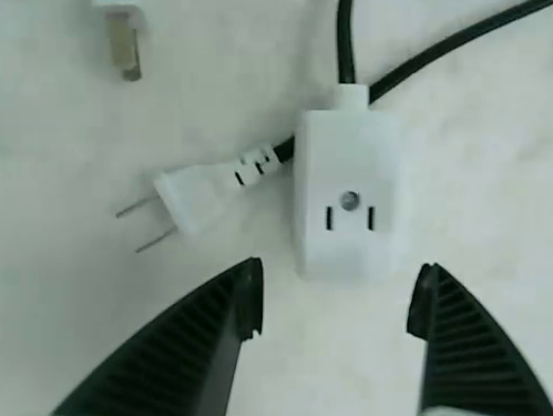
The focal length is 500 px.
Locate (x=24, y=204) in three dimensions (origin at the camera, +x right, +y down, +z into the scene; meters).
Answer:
(-0.083, -0.001, 0.169)

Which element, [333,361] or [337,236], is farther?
[333,361]

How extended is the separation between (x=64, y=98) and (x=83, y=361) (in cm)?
8.8

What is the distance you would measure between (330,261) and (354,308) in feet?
0.096

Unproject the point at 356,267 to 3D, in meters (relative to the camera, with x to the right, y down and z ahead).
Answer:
(0.023, 0.017, 0.144)

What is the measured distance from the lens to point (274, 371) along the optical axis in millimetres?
169

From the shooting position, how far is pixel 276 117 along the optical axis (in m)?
0.160

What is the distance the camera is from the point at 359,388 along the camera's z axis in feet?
0.550

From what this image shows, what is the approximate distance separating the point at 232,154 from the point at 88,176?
4.8cm

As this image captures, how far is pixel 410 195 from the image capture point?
0.523 ft

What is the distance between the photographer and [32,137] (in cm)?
16.6

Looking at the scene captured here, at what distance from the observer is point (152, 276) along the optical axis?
16.9 centimetres

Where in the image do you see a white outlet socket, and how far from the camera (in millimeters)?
[345,199], 142 millimeters

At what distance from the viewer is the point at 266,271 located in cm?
16.6

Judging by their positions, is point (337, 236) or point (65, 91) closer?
point (337, 236)

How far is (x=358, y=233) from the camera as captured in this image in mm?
143

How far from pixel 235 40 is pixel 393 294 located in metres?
0.096
